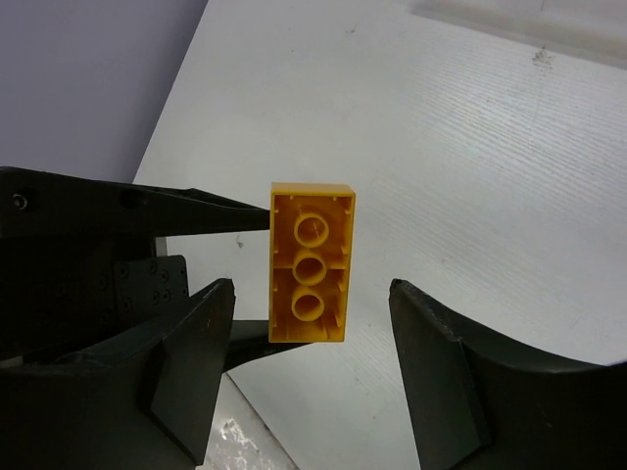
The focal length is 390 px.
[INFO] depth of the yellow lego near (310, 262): 0.154m.
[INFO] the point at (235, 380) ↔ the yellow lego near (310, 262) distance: 0.357m.
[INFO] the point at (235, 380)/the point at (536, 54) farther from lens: The point at (235, 380).
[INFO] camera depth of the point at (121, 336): 0.091m.
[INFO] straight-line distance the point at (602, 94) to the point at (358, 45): 0.228m.
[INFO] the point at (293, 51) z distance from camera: 0.458m.
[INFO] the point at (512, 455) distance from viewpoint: 0.062m.
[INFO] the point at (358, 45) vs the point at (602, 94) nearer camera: The point at (602, 94).
